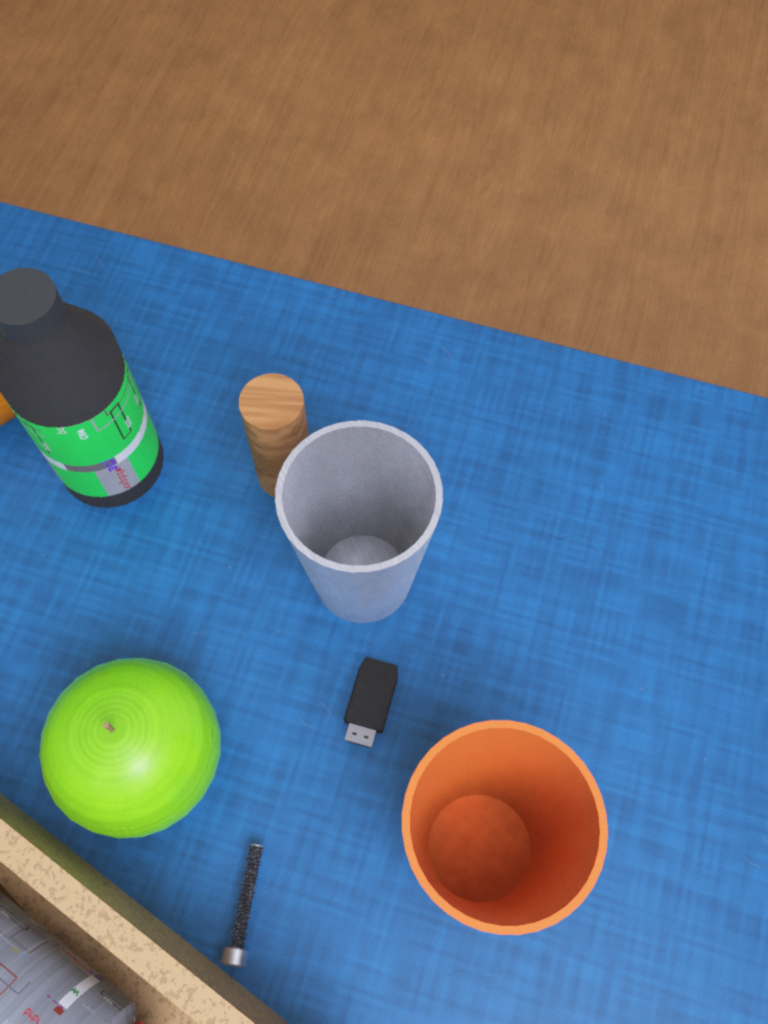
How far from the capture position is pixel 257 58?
1.547m

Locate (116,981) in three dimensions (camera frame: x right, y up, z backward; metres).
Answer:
(-0.123, -0.215, -0.445)

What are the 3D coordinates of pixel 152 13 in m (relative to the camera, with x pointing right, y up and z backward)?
(-0.379, 0.816, -1.587)

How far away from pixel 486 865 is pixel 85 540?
27.4 cm

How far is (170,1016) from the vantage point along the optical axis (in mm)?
439

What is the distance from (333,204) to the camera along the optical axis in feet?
4.680

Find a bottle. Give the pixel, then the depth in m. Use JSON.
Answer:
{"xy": [75, 393], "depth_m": 0.445}

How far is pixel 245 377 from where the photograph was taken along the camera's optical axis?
580mm

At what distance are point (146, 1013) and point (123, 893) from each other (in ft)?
0.173

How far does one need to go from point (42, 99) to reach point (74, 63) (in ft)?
0.286

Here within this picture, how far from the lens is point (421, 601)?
523 millimetres

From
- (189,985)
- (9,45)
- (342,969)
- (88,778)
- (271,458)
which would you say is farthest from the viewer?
(9,45)

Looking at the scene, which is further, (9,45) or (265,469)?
(9,45)

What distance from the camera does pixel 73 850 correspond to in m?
0.471

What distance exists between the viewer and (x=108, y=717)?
42.2 centimetres

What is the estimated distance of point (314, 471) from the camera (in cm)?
46.2

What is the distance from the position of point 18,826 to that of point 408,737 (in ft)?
0.614

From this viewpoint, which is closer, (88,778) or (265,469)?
(88,778)
